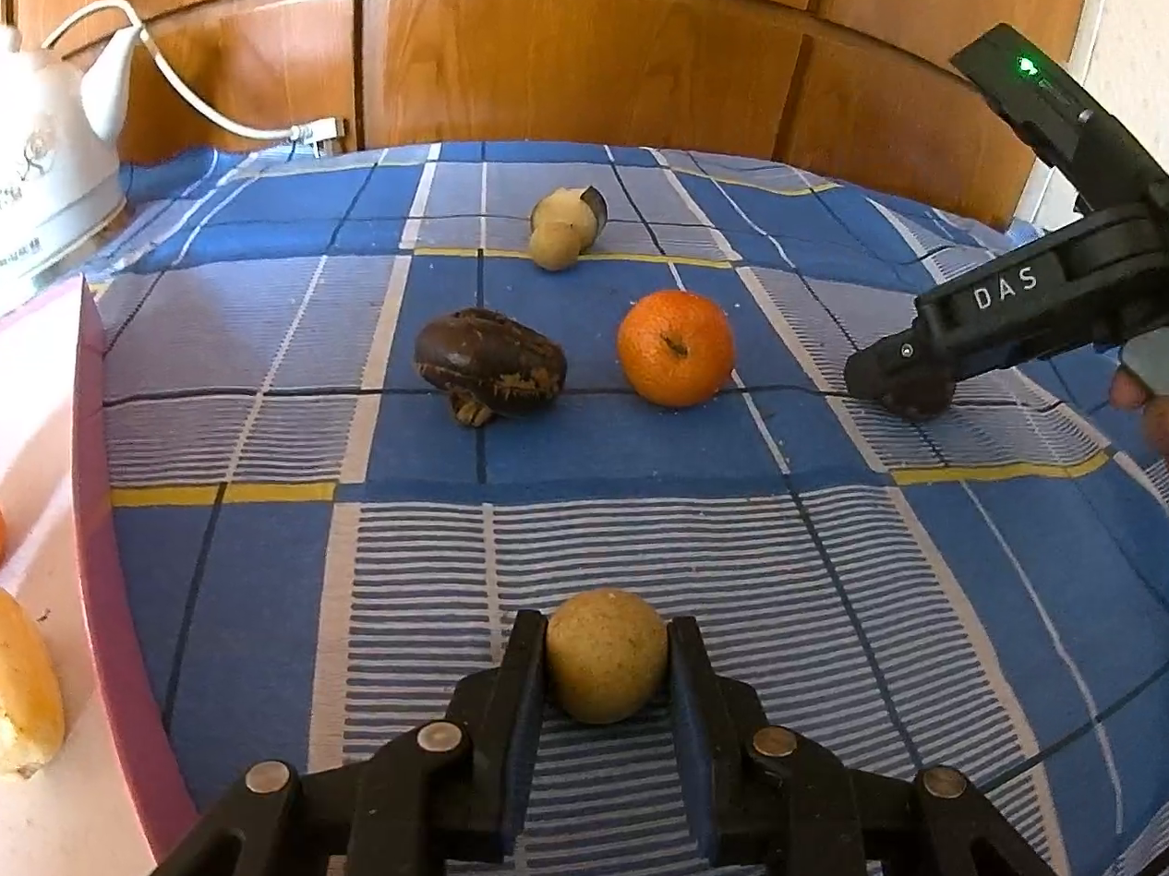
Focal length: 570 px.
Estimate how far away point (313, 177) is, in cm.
31.9
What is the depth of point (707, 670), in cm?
9.8
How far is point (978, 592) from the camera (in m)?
0.151
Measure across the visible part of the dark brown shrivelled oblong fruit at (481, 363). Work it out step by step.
Real span ≈ 4.0 cm
Edge pixels: (427, 382), (553, 340)
Apparent span = √((553 - 427)² + (382 - 340)²) = 133 px
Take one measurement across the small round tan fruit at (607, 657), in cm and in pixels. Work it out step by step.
Real span ≈ 2.8 cm
Edge pixels: (607, 587), (607, 724)
Apparent span = 724 - 587 = 137 px
